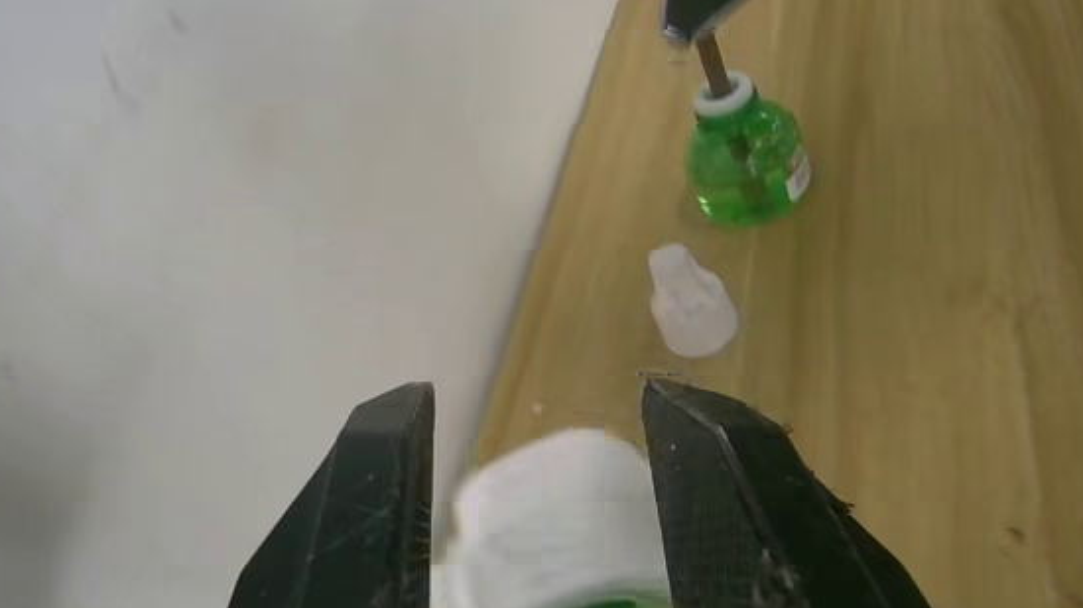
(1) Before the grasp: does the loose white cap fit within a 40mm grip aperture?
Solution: Yes
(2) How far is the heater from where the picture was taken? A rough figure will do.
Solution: 216mm
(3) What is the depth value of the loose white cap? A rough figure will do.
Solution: 279mm
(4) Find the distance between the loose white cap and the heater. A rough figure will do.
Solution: 109mm
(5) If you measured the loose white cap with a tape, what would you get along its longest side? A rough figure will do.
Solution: 44mm
